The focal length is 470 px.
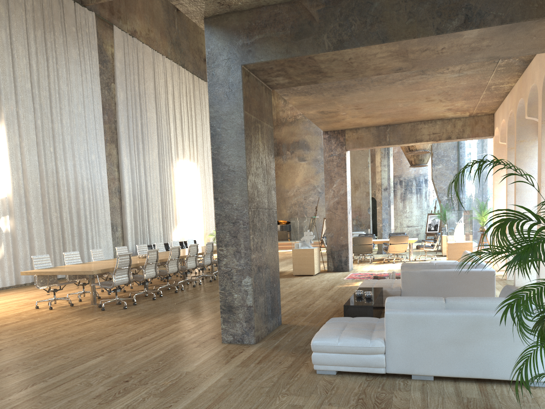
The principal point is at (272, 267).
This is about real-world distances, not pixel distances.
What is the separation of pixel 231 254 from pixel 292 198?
857 inches

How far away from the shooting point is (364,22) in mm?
4899

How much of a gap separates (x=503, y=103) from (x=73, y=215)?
12.2 m

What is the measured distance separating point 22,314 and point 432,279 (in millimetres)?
7147

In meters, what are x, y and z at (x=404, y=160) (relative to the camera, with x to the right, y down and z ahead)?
(7.01, -5.70, 24.89)

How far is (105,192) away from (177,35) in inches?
379

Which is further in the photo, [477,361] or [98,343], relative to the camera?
[98,343]

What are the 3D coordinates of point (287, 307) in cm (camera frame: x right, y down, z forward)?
(25, 67, 805)

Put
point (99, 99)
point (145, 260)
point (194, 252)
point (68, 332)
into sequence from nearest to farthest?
point (68, 332)
point (145, 260)
point (194, 252)
point (99, 99)

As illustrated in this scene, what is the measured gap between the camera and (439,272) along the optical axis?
23.4 ft

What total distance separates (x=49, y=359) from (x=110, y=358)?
73 centimetres

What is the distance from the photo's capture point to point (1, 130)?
40.1 ft

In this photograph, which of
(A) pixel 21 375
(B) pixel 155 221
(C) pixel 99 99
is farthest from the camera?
(B) pixel 155 221

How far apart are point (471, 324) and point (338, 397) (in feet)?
4.28

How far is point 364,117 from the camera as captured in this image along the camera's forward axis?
36.7 ft

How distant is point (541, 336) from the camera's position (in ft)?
9.70

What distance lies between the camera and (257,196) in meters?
5.79

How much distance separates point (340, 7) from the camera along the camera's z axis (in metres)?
4.96

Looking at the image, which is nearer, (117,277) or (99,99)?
(117,277)

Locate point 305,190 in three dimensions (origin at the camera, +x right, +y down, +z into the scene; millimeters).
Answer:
(1899, -4385, 26701)

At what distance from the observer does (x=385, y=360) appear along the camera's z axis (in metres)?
4.26

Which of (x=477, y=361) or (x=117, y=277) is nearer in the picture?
(x=477, y=361)

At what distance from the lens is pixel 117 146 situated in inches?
671
